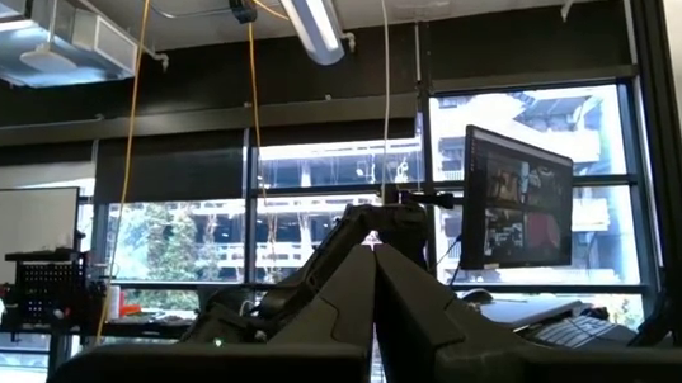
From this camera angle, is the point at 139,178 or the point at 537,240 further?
the point at 139,178

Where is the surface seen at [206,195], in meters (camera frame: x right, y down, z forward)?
(-1.074, 0.035, 3.250)

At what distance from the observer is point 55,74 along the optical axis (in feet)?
10.386

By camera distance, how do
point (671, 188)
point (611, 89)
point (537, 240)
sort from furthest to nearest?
point (611, 89) → point (537, 240) → point (671, 188)

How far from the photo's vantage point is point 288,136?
3228 mm

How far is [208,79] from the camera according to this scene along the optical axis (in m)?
3.341

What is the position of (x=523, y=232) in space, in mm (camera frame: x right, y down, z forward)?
(500, 113, 1135)

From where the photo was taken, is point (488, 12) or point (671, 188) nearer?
point (671, 188)

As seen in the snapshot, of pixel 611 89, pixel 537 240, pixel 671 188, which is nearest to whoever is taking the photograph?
pixel 671 188

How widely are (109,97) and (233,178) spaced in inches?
52.20

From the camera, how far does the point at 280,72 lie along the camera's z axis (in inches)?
128.58

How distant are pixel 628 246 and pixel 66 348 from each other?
144.47 inches

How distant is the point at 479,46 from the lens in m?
3.070

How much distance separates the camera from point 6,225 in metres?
3.301

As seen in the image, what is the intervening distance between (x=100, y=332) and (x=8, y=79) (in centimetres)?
262.1

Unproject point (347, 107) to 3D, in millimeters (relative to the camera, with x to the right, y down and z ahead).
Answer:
(46, -646, 3147)

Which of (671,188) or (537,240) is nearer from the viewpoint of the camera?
(671,188)

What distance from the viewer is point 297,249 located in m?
3.174

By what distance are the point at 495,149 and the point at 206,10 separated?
2.714 metres

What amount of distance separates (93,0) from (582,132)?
11.928 ft

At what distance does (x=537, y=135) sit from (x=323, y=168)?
1.588 meters

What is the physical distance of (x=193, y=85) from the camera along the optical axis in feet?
10.995

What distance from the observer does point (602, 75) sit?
290.7cm
